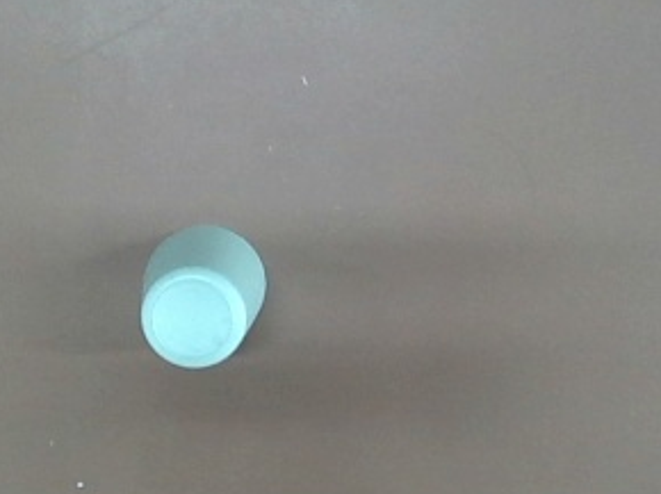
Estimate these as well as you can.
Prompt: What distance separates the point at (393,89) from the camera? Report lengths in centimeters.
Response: 53.4 cm

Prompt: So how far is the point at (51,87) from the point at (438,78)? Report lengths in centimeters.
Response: 23.4 cm

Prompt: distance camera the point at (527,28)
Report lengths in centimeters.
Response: 53.3 cm

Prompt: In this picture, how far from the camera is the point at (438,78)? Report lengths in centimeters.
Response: 53.5 cm

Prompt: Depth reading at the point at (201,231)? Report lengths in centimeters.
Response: 53.5 cm

